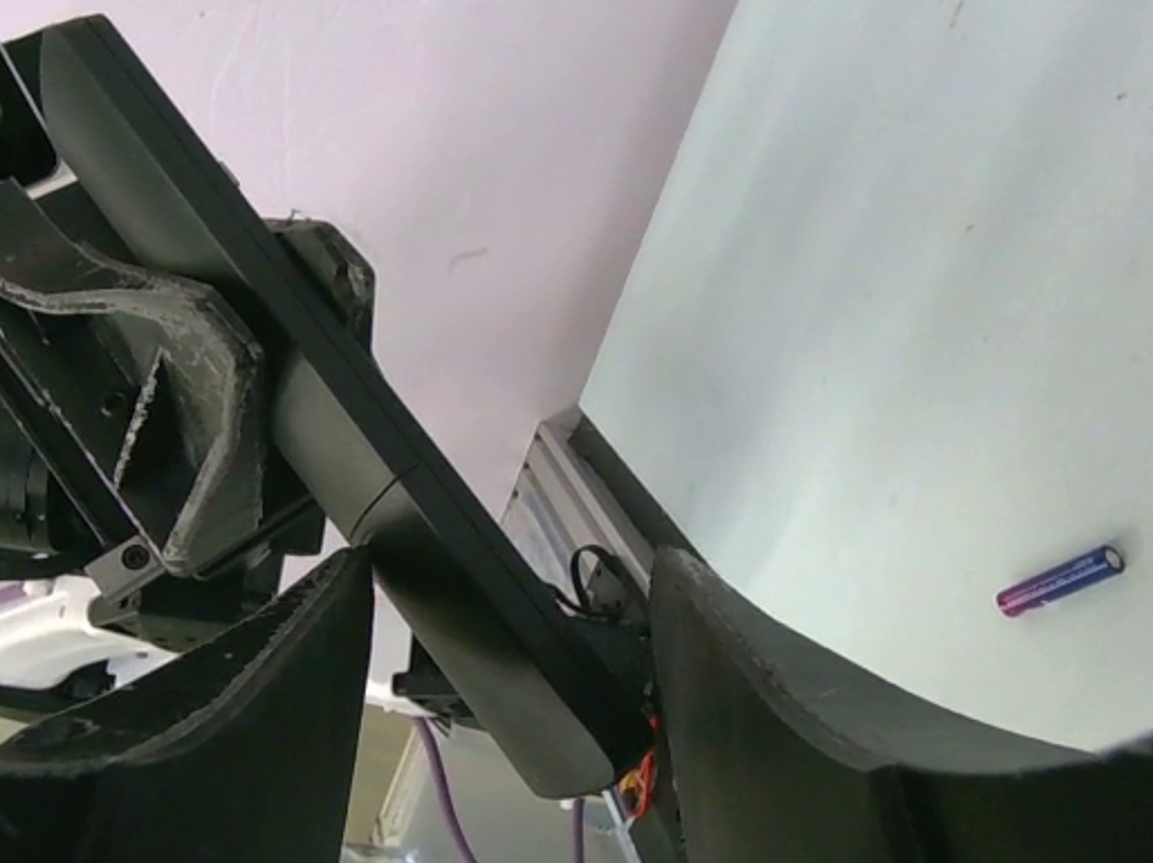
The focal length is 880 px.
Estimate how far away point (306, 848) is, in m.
0.096
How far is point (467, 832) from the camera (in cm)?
75.6
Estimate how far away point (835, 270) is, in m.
0.466
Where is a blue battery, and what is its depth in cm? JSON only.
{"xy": [1104, 561], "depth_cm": 29.1}
